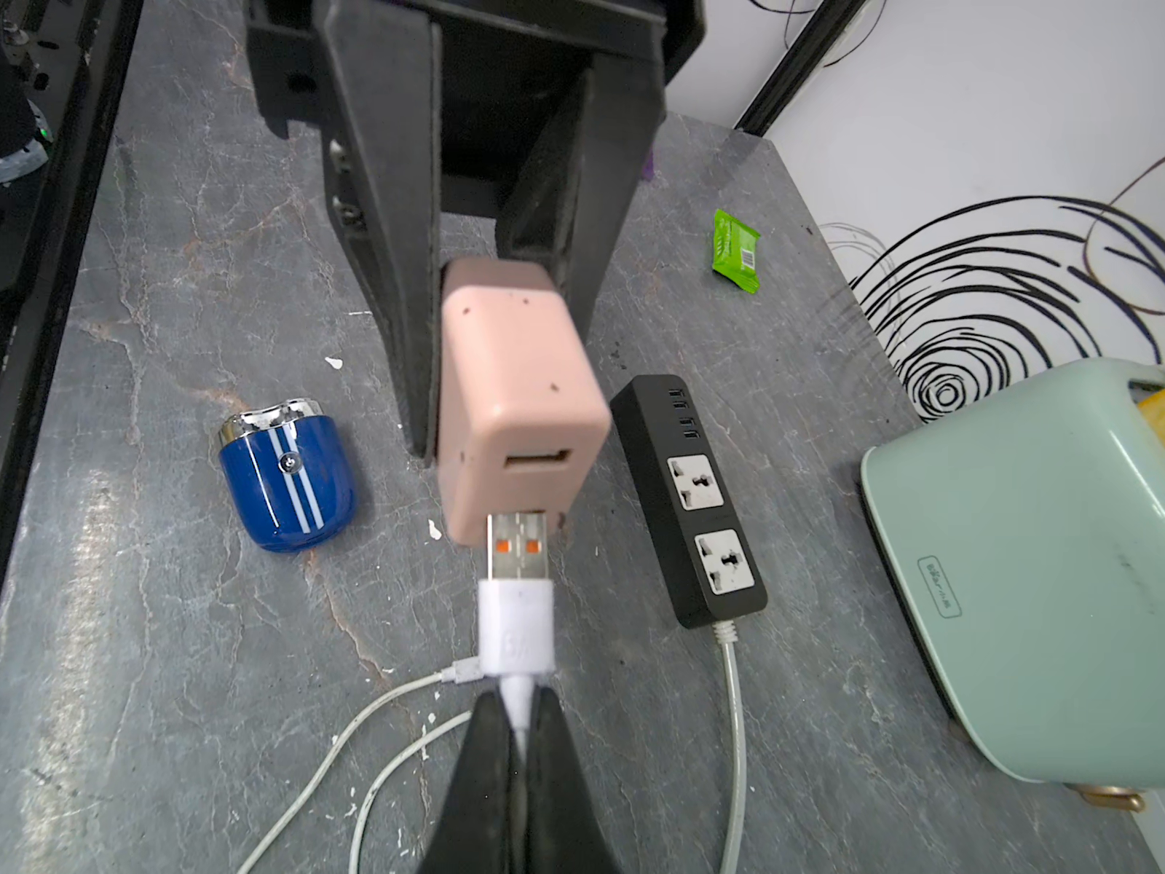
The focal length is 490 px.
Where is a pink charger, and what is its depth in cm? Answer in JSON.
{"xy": [526, 416], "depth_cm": 7.9}
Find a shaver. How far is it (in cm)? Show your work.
Location: (283, 457)
Edge pixels: (267, 408), (312, 546)
Span in pixels = sqrt((312 - 267)^2 + (546 - 408)^2) = 145 px
Physical span ≈ 6.9 cm
Depth = focal length * physical span / span in pixels = 490 * 6.9 / 145 = 23.3 cm
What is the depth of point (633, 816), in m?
0.25
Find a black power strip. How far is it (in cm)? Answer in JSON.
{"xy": [715, 587], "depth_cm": 29.5}
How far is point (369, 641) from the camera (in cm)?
24.7
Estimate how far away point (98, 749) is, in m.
0.20
